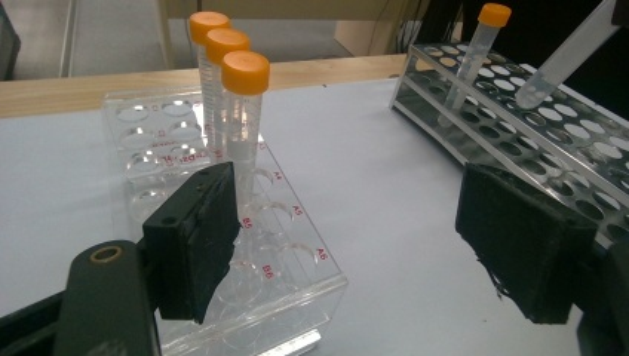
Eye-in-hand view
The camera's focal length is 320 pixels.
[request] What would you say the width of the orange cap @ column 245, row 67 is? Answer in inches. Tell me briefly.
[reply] Somewhere near 0.8 inches.
